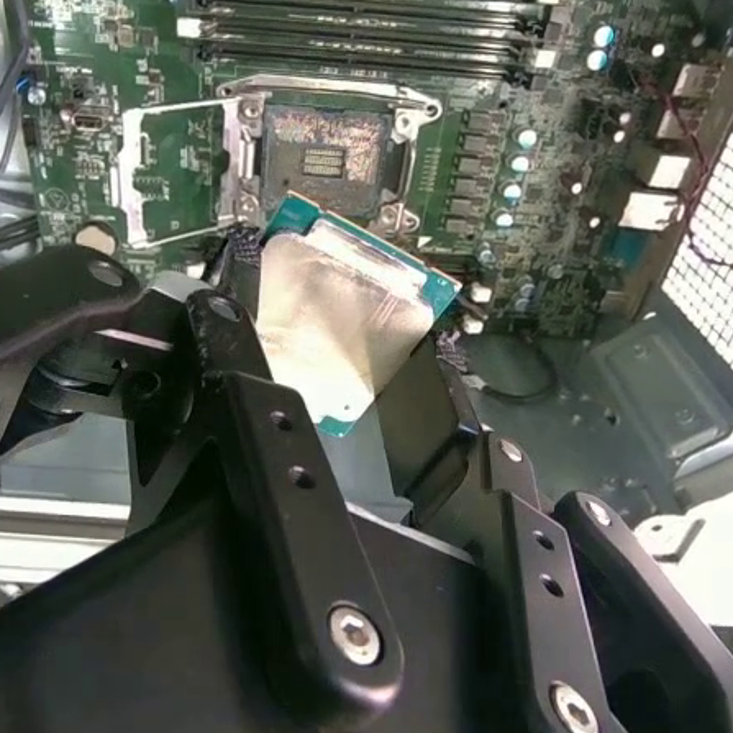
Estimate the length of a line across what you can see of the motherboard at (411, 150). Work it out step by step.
True span ~ 29.3 cm
Endpoints: (30, 150), (668, 150)
Apparent span = 668 - 30 = 638 px
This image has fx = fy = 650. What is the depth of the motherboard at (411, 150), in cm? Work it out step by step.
Depth = focal length * true span / apparent span = 650 * 29.3 / 638 = 29.9 cm
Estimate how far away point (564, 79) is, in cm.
28.7
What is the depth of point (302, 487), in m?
0.080
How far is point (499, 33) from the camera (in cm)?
27.4
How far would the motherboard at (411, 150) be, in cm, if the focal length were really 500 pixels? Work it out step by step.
Depth = focal length * true span / apparent span = 500 * 29.3 / 638 = 23.0 cm
